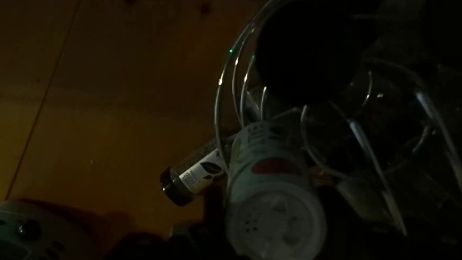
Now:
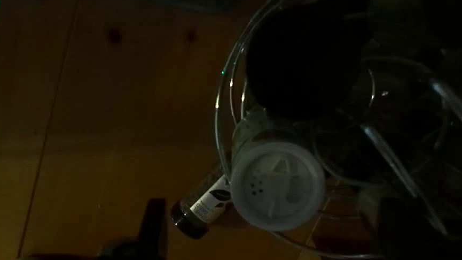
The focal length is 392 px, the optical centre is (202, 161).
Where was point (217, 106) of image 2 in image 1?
[220, 83]
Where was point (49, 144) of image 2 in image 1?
[50, 93]
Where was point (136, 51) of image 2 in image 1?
[150, 15]
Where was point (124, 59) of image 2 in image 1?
[136, 21]
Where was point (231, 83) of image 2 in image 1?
[236, 61]
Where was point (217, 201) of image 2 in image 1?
[205, 173]
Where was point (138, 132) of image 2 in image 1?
[140, 96]
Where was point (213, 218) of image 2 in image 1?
[200, 188]
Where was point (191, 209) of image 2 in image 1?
[180, 177]
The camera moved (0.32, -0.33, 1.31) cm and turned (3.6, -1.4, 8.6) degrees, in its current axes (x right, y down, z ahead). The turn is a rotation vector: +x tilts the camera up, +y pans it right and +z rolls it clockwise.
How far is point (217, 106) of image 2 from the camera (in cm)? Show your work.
Same point in image 1: (220, 83)
Lens distortion: small
Corrected for the turn = (220, 83) rotated by (-3.6, 1.4, -8.6) degrees = (219, 106)
Parallax in x = 219 - 217 = 2 px, too small to triangulate
Depth ≈ 38.4 cm
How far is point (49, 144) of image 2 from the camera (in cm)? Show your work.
Same point in image 1: (50, 93)
Lens distortion: small
Corrected for the turn = (50, 93) rotated by (-3.6, 1.4, -8.6) degrees = (55, 141)
Parallax in x = 55 - 49 = 6 px, too small to triangulate
Depth ≈ 43.4 cm
